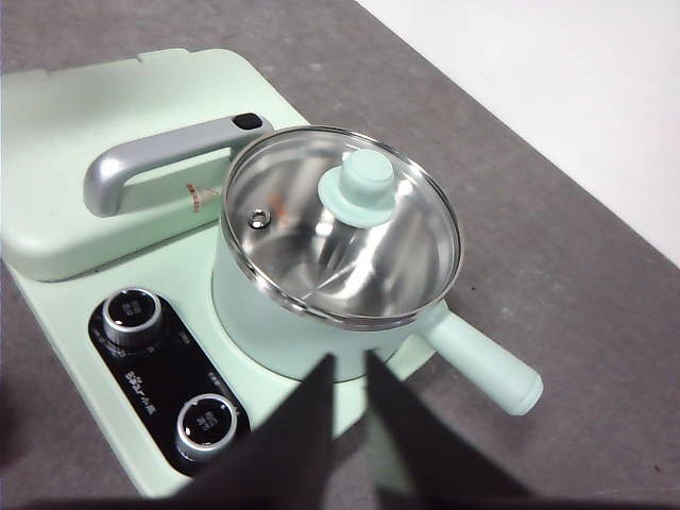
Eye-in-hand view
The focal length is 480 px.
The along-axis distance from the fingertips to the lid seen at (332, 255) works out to 217 mm.
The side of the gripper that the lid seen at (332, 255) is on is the left.
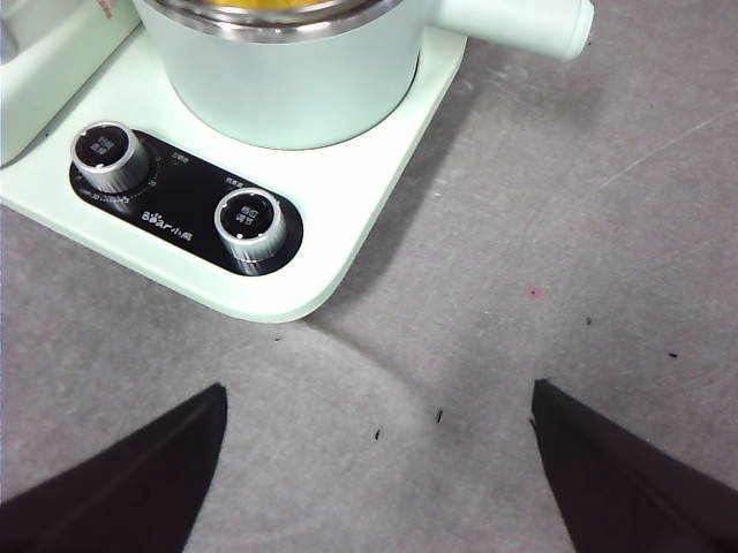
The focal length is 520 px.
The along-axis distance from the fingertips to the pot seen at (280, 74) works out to 156 mm.
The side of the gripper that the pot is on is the left.
